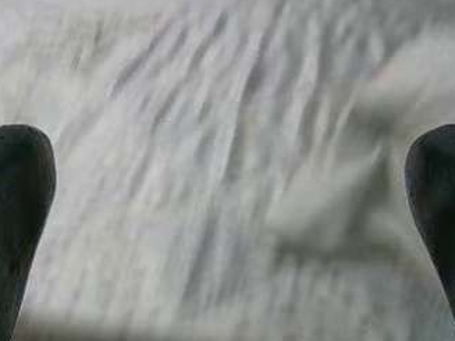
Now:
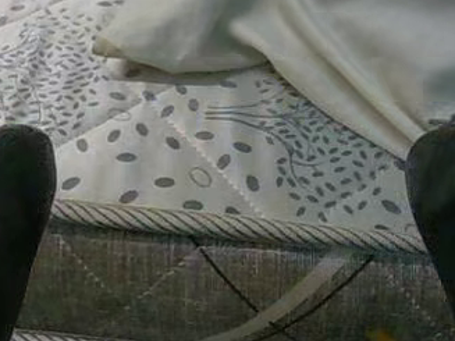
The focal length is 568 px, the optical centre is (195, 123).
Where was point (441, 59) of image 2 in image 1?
out of view
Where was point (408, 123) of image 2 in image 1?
out of view
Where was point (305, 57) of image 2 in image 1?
[423, 246]
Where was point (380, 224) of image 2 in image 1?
out of view
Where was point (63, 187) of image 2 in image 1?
[236, 329]
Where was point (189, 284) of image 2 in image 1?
out of view
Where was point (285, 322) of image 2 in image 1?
out of view
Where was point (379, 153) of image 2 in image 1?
out of view
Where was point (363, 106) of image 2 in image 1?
out of view
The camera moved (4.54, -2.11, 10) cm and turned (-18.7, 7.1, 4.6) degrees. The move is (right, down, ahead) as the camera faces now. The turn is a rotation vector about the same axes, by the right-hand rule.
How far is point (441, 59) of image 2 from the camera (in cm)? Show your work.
Same point in image 1: out of view, so can't triangulate
Depth by eye ≈ 22.4 cm
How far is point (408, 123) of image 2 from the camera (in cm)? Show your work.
Same point in image 1: out of view, so can't triangulate
Depth by eye ≈ 24.3 cm
